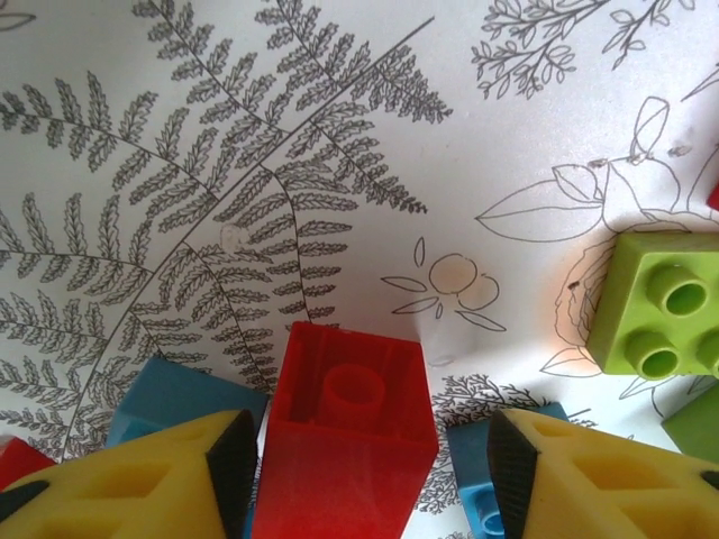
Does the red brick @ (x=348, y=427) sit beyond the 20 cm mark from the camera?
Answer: No
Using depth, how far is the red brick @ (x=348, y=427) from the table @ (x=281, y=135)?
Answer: 5.8 cm
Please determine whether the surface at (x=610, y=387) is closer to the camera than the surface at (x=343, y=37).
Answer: No
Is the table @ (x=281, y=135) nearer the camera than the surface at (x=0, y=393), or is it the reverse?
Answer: The table @ (x=281, y=135)
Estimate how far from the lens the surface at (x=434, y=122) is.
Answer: 8.3 cm
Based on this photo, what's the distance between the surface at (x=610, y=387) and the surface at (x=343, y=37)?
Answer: 10.5 cm
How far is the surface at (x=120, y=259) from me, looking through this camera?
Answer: 9.7 cm
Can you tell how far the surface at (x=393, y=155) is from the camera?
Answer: 8.6 cm
